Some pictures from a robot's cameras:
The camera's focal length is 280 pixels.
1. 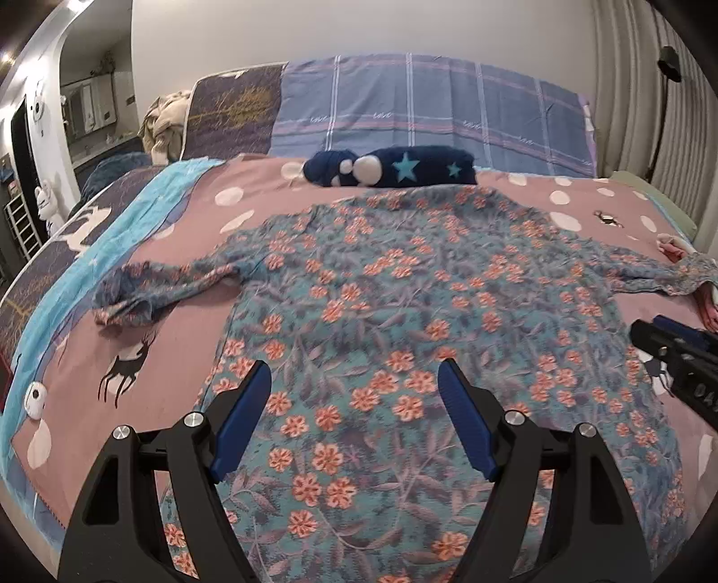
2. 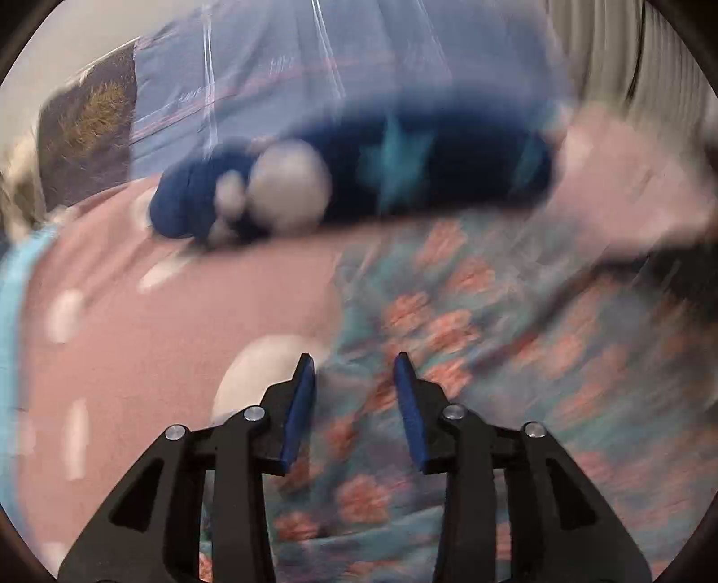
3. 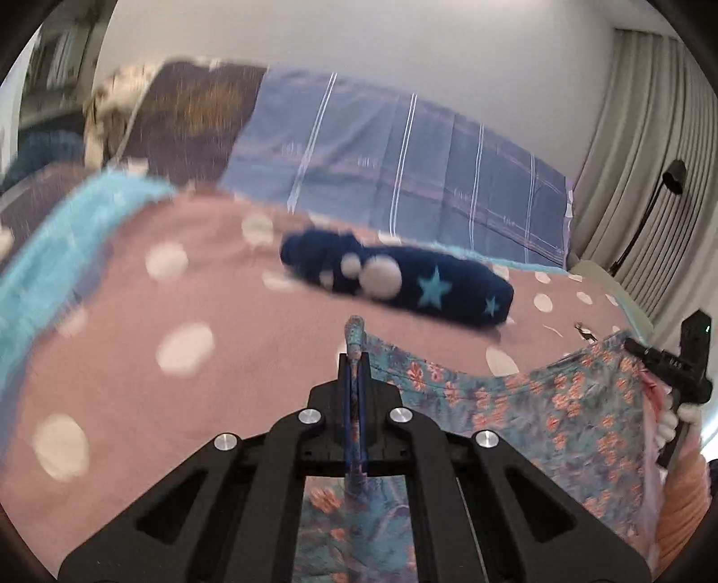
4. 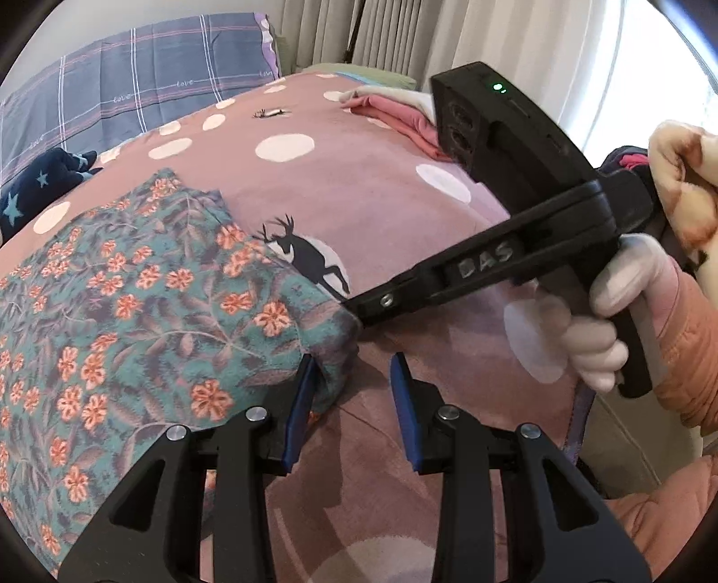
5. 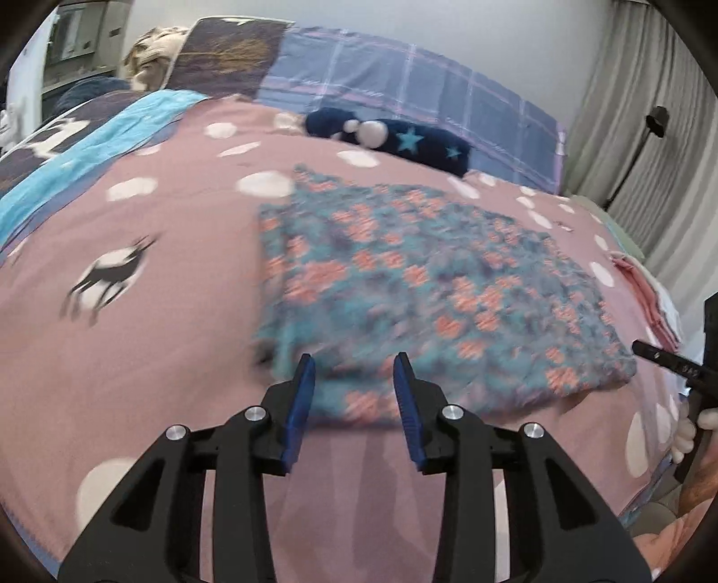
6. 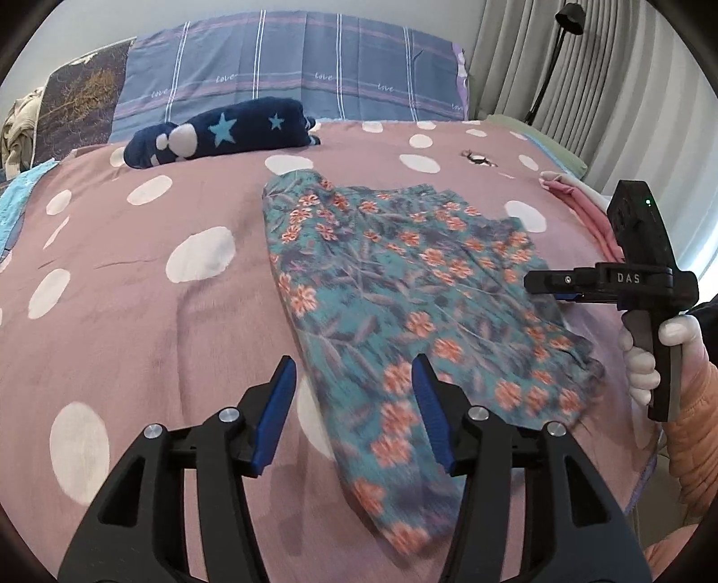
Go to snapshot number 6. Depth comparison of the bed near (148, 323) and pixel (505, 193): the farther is pixel (505, 193).
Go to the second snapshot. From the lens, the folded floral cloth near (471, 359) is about 11.2 cm away.
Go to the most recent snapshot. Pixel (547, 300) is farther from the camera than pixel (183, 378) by 7.0 cm.
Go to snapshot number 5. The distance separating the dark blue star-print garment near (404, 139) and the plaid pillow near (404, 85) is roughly 66.1 cm.
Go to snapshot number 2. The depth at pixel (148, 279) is 19.9 cm.
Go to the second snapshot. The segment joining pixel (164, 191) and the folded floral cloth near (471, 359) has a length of 26.1 cm.
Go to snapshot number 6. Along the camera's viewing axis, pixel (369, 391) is 14.2 cm out.
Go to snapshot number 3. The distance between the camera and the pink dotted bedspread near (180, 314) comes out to 28.6 cm.
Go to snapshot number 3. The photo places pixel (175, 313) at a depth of 28.6 cm.
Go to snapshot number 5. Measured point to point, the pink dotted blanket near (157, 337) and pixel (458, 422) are 15.6 cm apart.
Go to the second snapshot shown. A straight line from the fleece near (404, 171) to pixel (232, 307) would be 13.9 cm long.
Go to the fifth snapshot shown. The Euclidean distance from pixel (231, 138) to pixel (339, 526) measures 60.7 cm.
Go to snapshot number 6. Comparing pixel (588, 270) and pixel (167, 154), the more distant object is pixel (167, 154).
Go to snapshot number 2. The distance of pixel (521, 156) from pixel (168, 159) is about 68.3 cm.
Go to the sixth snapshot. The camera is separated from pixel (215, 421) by 6.9 cm.
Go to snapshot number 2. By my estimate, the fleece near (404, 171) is 16.9 cm from the camera.
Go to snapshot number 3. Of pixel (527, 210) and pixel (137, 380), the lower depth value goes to pixel (137, 380).
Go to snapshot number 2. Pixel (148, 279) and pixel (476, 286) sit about 26.0 cm from each other.
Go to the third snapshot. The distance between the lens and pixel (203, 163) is 70.4 cm.
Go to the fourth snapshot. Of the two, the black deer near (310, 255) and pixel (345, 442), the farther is the black deer near (310, 255).
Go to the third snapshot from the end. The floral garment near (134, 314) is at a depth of 12.0 cm.
